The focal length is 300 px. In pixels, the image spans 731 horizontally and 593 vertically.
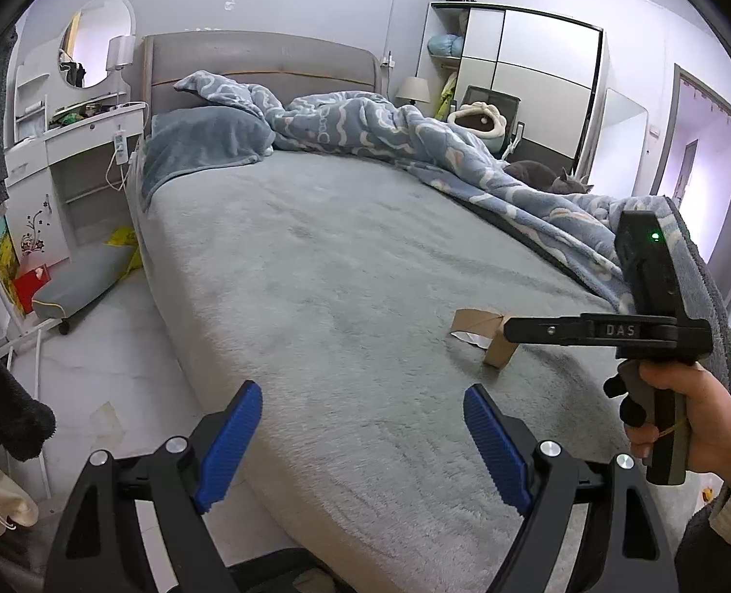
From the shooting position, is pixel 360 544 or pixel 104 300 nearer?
pixel 360 544

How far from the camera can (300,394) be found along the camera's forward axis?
8.27 inches

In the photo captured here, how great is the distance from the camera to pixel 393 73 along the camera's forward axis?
6.172ft

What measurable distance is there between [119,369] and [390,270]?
2.627 ft

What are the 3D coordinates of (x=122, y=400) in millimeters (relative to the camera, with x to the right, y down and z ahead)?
(-621, 262, 539)

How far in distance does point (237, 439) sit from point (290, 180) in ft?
1.943

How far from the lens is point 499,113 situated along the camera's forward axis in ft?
5.552

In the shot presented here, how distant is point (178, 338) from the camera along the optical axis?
428 millimetres

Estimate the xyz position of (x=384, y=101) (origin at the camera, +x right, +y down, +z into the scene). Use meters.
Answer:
(0.113, -1.107, 1.423)

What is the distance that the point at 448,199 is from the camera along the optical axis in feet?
2.085

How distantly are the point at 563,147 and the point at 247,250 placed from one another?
2.174m

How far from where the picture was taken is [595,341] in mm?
139

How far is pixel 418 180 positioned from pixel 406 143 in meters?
0.155

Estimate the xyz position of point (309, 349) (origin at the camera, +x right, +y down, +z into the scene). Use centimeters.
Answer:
(-4.6, 4.4, 24.0)

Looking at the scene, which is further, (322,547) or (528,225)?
(528,225)

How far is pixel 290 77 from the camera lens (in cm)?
129.2

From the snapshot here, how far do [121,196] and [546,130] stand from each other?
2.664 m

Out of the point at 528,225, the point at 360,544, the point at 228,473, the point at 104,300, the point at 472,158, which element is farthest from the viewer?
the point at 104,300

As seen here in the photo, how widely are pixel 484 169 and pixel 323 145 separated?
1.761ft

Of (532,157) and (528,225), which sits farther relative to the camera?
(532,157)

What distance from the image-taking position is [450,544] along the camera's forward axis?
128mm

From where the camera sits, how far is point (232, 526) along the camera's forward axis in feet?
1.308

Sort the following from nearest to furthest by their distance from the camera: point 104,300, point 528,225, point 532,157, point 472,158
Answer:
point 528,225 < point 472,158 < point 104,300 < point 532,157
